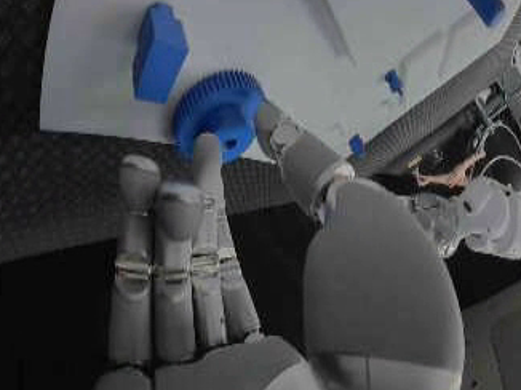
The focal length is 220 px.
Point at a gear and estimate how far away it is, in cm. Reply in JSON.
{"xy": [219, 115], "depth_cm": 11.1}
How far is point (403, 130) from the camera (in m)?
0.398
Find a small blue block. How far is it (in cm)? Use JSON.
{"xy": [160, 53], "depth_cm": 5.4}
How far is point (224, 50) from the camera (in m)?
0.094
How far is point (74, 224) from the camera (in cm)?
14.6
